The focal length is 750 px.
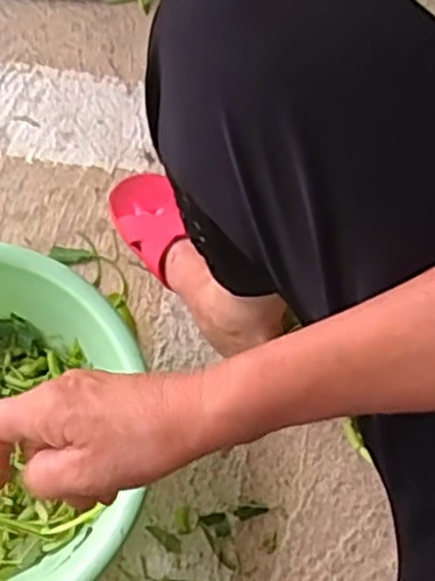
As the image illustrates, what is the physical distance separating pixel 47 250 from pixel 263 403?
522mm

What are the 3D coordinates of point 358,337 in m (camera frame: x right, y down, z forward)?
(0.061, 0.021, 0.333)

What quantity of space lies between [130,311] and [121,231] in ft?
0.280

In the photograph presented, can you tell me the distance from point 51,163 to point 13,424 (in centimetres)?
52.6

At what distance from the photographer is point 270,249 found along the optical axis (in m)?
0.408

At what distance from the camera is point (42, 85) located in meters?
0.863

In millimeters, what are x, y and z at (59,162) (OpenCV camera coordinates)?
(-178, -143, 837)

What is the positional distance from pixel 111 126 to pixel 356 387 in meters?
0.594

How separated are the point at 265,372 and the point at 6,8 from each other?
72.1cm

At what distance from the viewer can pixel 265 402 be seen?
33.4 cm

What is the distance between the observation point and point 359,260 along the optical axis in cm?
39.4

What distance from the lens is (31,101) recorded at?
853 millimetres

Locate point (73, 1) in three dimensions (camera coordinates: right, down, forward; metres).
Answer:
(-0.173, -0.343, 0.900)

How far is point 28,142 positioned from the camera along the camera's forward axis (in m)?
0.839

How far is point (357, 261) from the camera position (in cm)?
39.4

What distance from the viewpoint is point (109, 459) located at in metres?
0.339

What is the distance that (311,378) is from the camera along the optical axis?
0.333m

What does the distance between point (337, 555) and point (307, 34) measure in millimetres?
524
